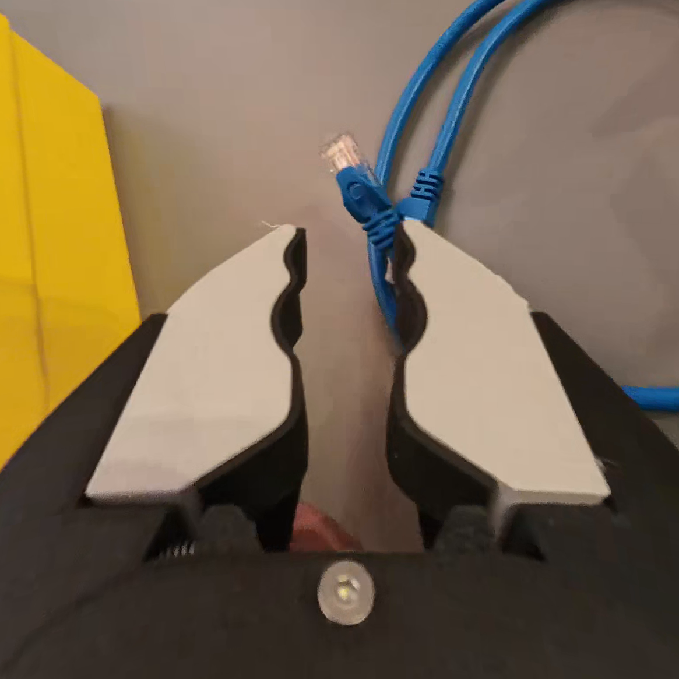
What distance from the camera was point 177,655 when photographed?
0.166ft

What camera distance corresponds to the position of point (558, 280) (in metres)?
0.141

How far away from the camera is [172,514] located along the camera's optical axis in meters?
0.066

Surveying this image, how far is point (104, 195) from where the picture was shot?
0.208 metres

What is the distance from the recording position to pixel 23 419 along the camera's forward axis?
0.138 meters

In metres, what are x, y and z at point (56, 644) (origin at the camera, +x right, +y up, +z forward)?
(-0.027, -0.028, 0.051)

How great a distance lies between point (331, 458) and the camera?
0.547 feet

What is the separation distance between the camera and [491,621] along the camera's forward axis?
0.052m

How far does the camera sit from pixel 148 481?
0.068 m

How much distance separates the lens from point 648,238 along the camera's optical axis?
0.431ft

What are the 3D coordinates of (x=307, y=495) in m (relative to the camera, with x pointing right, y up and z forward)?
(-0.010, -0.050, 0.169)

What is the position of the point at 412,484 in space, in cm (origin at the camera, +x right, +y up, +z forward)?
(1.2, -2.1, 7.7)
